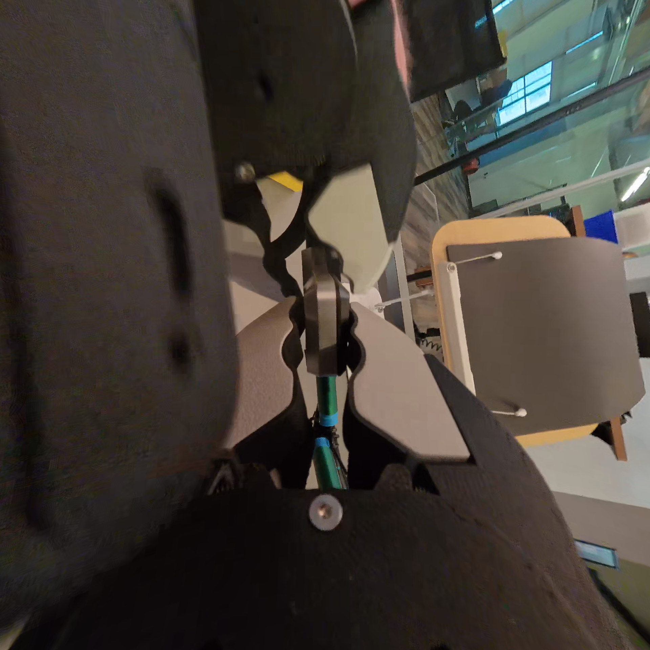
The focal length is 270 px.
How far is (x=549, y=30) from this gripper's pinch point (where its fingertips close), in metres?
6.906

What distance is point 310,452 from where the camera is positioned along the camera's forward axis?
5.12 inches

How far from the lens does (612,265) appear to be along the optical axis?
1.575ft

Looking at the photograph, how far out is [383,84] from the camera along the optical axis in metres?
0.067

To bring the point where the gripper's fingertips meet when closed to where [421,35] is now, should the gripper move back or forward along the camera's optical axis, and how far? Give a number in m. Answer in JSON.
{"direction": "forward", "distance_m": 0.851}

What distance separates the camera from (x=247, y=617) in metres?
0.038

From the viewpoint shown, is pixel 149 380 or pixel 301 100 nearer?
pixel 149 380

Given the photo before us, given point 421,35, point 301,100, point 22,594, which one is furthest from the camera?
point 421,35

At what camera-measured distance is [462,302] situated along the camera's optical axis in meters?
0.396

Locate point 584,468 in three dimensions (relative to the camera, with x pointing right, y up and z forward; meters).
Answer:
(3.363, -1.853, 3.534)

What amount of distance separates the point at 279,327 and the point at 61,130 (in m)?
0.075

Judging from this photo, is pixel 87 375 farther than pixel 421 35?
No

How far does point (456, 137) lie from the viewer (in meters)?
4.823

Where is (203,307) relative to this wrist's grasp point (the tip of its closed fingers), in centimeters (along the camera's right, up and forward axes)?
(-2.3, -0.7, -9.3)

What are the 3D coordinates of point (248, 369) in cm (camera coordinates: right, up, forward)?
(-2.4, -1.4, 8.5)

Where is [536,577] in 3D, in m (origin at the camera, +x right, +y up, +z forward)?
(0.033, -0.039, 0.042)

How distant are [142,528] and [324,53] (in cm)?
9.6

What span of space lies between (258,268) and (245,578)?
323 mm

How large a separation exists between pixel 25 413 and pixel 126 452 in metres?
0.013

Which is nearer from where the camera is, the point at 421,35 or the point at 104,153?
the point at 104,153

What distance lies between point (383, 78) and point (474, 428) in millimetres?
89

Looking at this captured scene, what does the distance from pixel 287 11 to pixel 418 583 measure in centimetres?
10.1

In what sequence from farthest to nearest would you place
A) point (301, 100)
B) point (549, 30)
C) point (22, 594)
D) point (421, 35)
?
point (549, 30)
point (421, 35)
point (301, 100)
point (22, 594)

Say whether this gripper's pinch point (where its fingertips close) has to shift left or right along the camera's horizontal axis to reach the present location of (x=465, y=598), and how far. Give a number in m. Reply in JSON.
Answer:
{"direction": "right", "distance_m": 0.020}

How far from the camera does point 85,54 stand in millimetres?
36

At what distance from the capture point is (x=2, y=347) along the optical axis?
0.119 feet

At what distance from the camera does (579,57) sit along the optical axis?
4095mm
